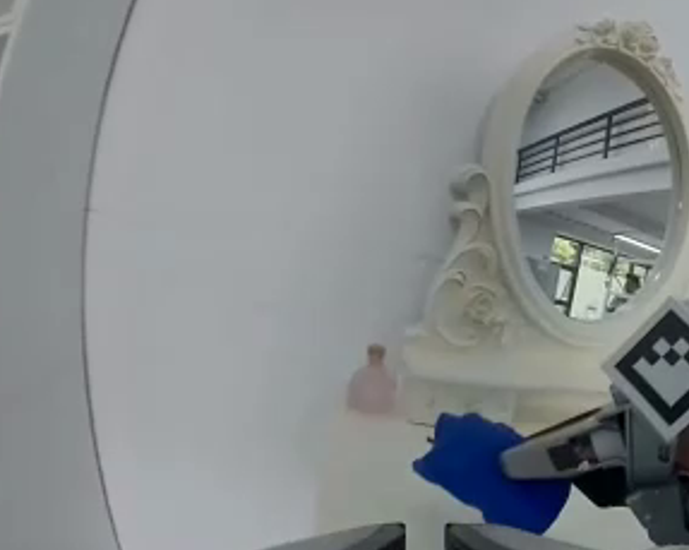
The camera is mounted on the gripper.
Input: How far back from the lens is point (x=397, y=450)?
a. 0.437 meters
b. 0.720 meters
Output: a
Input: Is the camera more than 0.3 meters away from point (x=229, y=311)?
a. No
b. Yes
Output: b
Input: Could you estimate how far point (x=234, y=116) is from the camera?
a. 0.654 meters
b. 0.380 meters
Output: a
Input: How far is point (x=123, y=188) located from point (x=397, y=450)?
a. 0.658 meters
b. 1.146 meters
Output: a
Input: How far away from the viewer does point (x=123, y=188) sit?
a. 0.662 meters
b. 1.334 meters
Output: a
